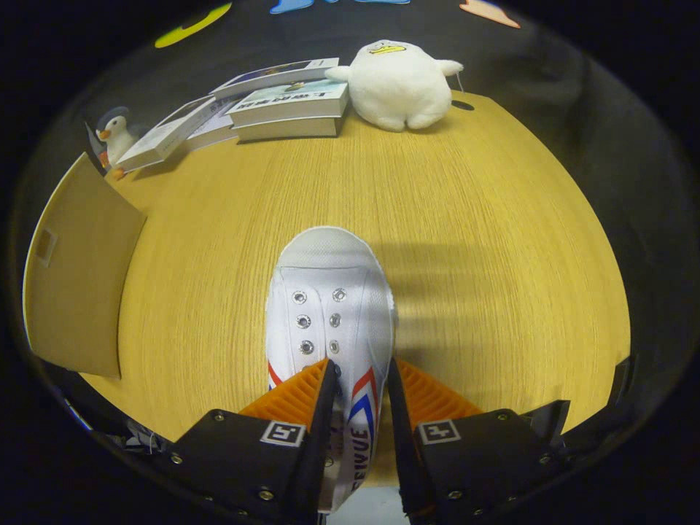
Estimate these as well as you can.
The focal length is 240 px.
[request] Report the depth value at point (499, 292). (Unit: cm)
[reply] 19.0 cm.
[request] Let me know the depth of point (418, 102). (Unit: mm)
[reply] 242 mm.
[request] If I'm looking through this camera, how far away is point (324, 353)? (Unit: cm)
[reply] 13.2 cm.
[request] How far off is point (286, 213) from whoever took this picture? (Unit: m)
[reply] 0.241 m.
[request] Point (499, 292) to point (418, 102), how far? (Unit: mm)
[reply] 289 mm.
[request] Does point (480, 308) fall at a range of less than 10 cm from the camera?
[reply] Nope.
